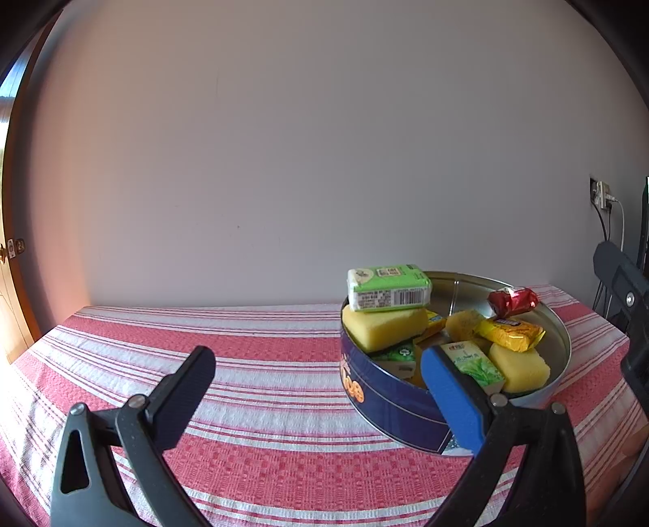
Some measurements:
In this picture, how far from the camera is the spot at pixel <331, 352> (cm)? approximately 34.0 cm
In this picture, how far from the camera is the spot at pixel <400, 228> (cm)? approximately 41.3 cm
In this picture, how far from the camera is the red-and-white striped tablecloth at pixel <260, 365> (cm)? approximately 31.6 cm
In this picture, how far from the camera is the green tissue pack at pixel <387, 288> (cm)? approximately 22.9 cm
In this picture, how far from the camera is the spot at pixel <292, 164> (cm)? approximately 37.2 cm
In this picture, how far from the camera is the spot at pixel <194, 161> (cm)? approximately 36.8 cm
